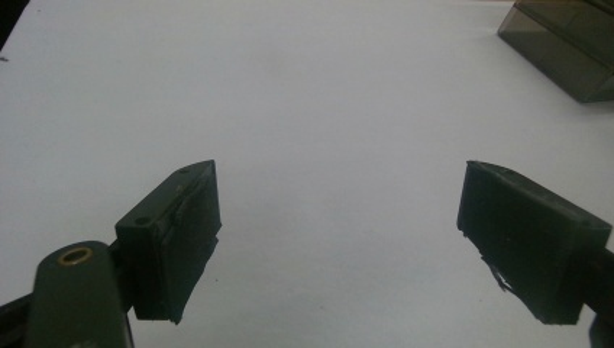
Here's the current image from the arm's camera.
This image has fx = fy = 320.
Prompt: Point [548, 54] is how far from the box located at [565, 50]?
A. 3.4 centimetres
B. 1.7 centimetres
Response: B

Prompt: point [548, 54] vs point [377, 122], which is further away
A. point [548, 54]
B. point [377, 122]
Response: A

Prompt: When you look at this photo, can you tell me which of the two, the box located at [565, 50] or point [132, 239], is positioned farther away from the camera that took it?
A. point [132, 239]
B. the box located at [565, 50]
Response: B

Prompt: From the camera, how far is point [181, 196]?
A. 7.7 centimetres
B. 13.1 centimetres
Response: A

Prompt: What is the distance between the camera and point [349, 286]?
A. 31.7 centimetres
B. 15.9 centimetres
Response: B

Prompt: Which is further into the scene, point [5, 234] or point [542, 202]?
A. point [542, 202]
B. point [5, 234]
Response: B

